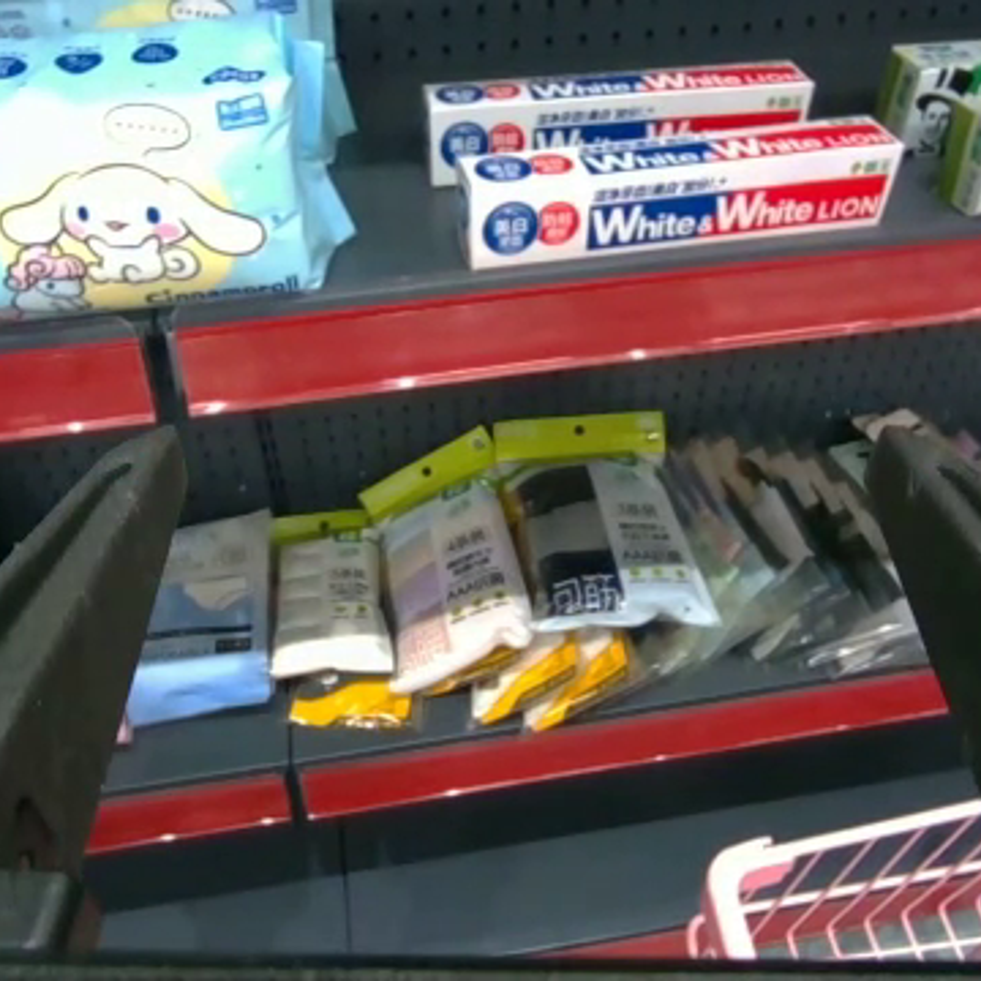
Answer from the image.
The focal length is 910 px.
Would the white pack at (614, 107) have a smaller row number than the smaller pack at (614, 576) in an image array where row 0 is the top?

Yes.

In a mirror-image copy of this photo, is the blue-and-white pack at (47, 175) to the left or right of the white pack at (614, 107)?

Right.

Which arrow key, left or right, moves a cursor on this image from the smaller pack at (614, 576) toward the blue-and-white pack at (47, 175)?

Left.

